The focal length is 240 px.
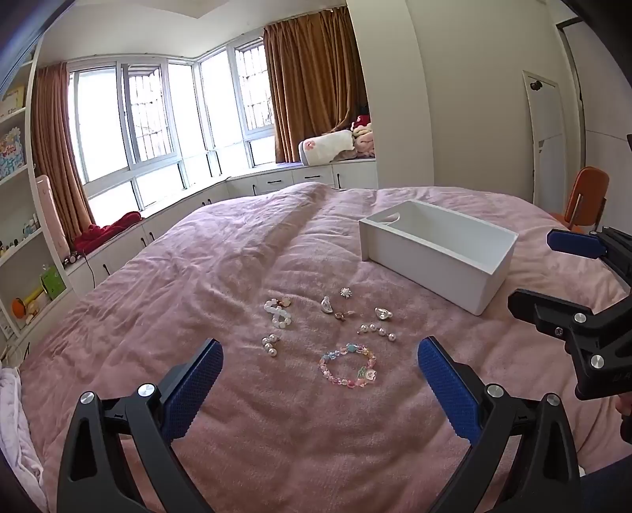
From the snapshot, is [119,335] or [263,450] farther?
[119,335]

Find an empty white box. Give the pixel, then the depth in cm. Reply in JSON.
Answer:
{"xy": [435, 260], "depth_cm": 37.1}

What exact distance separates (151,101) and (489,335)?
3.199 meters

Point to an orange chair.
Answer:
(584,201)

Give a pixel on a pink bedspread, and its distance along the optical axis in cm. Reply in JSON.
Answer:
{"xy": [237, 276], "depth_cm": 48.9}

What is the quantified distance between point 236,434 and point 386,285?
0.349 metres

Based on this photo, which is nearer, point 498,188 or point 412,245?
point 412,245

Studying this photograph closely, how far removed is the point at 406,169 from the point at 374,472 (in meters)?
1.560

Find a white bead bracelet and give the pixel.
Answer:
(277, 313)

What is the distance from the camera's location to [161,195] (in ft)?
6.747

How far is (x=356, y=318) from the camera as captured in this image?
1.272 feet

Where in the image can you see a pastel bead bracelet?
(348, 365)

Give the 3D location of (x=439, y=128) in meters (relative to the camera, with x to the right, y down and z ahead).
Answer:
(0.765, -0.905, 1.192)

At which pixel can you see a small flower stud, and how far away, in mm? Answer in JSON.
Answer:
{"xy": [345, 292], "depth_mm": 432}

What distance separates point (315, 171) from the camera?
73.77 inches

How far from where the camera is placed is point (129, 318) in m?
0.470

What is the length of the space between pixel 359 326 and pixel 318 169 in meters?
1.747

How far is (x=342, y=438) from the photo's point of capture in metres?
0.226

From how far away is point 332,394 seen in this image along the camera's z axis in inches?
10.90

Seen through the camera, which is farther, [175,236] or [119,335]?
[175,236]

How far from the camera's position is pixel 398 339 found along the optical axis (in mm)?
341

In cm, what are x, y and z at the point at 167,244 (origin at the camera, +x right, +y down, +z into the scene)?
(-64.0, -11.7, 88.1)

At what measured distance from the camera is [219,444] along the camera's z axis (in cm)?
21.2
